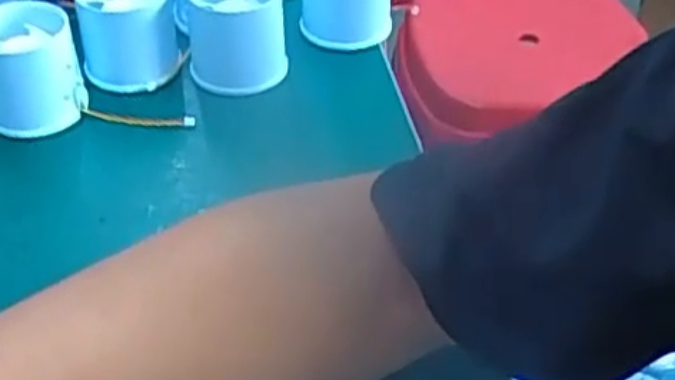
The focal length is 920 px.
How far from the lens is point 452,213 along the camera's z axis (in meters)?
0.29

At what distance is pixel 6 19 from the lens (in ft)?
1.56

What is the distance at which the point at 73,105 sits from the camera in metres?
0.48

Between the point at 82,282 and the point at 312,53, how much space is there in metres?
0.28

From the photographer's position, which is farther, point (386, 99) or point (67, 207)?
point (386, 99)

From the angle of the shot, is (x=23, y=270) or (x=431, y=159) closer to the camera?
(x=431, y=159)

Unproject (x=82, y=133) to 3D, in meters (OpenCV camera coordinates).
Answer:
(-0.134, -0.030, 0.476)

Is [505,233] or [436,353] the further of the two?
[436,353]

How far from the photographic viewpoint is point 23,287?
0.40 metres

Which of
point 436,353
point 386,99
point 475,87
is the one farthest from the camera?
point 475,87

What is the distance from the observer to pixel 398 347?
0.33 meters

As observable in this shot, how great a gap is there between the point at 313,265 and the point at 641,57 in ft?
0.39

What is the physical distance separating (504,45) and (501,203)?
0.76m

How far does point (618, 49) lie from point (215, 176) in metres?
0.96

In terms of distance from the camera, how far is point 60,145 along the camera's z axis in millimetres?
469

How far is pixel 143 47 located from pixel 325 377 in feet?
0.81

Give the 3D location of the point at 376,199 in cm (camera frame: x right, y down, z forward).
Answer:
(1.3, 0.3, 30.8)

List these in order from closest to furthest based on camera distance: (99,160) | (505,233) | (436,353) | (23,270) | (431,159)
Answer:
(505,233) → (431,159) → (436,353) → (23,270) → (99,160)

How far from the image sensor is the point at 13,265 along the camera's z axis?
406mm

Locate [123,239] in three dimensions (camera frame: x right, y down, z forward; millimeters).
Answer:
(-100, 23, 425)

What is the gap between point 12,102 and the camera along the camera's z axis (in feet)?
1.53

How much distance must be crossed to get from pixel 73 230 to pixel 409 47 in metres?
0.64

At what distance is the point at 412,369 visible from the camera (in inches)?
13.28
